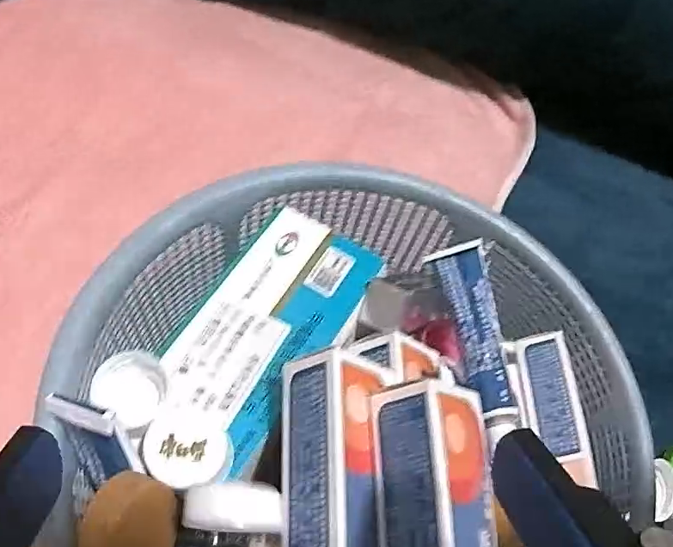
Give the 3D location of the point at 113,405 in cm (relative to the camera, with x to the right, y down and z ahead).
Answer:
(-7.6, 4.6, 16.8)

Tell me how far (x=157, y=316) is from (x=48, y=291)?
90 mm

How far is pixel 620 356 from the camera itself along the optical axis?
23.5cm

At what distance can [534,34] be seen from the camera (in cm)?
45.6

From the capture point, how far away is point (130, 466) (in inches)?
5.72

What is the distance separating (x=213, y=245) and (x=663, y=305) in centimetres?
39.1

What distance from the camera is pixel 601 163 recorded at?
0.529m

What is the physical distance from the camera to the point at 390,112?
443 mm

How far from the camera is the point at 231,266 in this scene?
0.711 ft

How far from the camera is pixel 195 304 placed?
21.7 centimetres

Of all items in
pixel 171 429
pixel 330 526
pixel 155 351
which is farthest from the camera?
pixel 155 351

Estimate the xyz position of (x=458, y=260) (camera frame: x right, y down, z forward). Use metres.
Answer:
(0.057, -0.006, 0.243)

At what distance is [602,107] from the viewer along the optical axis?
508 mm

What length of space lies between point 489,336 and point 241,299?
0.102 metres

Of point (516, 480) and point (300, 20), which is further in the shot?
point (300, 20)

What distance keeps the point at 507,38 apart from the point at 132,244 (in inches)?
16.99

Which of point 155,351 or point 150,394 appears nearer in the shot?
point 150,394

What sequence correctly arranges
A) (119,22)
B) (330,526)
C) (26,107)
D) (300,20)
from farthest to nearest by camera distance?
(300,20), (119,22), (26,107), (330,526)

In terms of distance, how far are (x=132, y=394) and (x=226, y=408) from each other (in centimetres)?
3.4

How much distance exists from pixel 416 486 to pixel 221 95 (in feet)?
1.081

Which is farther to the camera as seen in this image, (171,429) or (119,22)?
(119,22)

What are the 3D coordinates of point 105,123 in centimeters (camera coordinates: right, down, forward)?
(-15.7, -10.4, 32.9)

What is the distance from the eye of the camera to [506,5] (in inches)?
17.31
